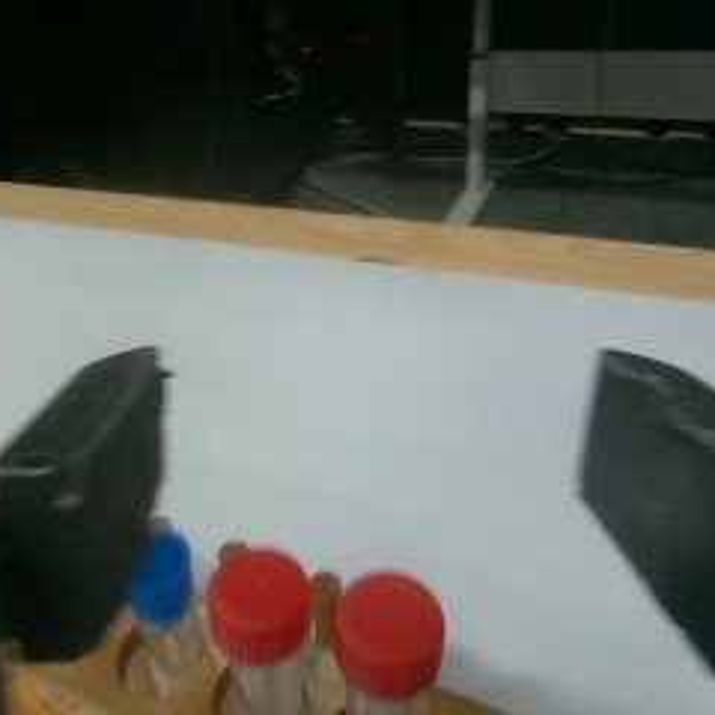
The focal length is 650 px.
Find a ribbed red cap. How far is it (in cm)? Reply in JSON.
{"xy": [391, 621], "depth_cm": 10.9}
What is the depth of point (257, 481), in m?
0.320
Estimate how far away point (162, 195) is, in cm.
178.8
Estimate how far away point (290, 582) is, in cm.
12.7
